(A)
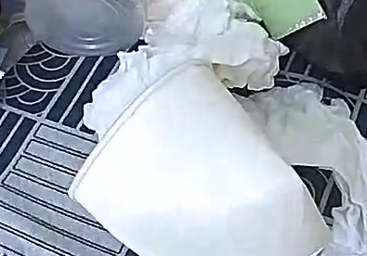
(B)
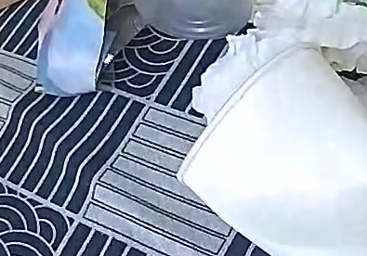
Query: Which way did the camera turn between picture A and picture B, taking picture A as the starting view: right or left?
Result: left
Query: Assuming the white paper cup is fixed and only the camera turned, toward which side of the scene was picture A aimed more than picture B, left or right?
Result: right
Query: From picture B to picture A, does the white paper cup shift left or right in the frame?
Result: left
